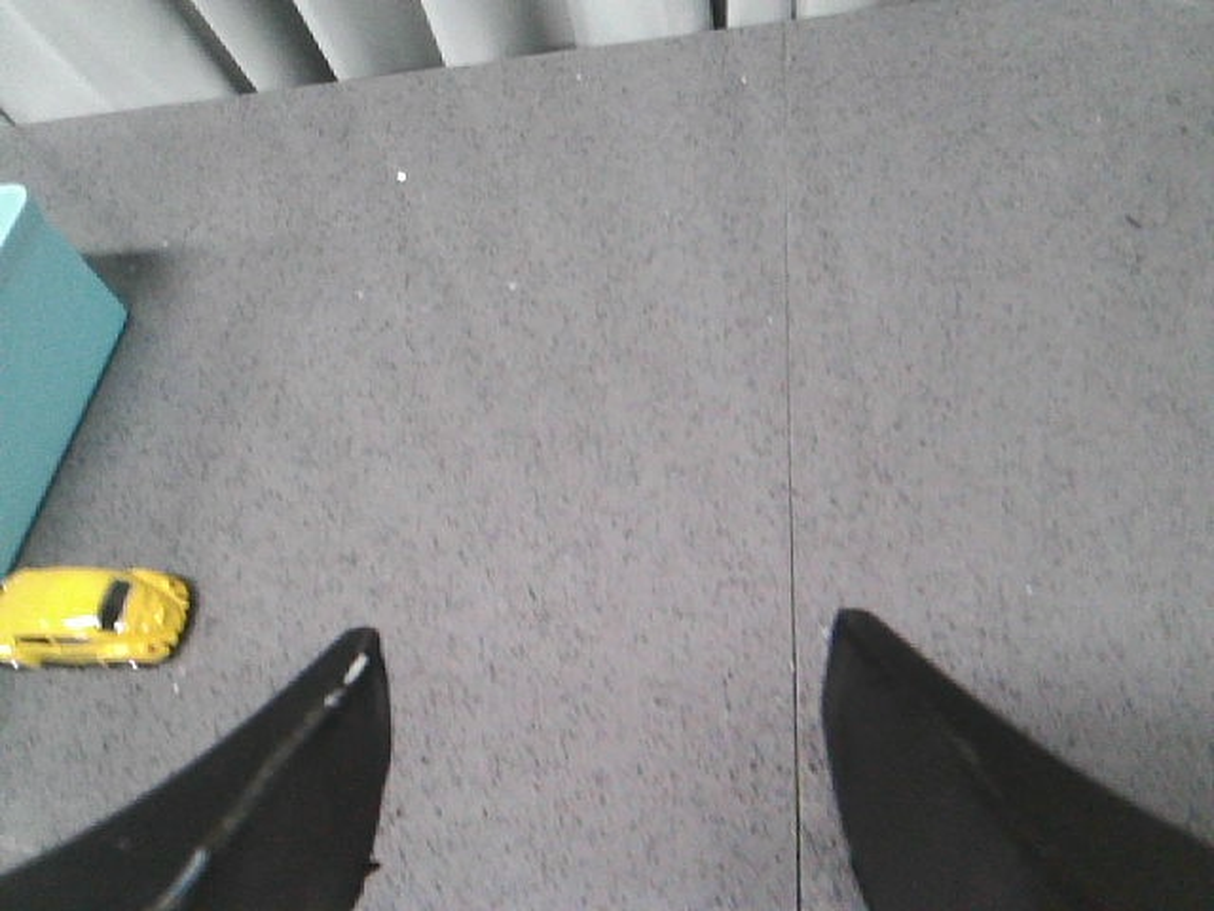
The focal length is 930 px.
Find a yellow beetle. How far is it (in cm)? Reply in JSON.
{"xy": [65, 615], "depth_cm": 43.7}
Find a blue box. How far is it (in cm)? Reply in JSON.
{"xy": [61, 317], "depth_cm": 53.0}
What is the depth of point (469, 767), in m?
0.400
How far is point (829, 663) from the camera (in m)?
0.110
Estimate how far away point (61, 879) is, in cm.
6.5
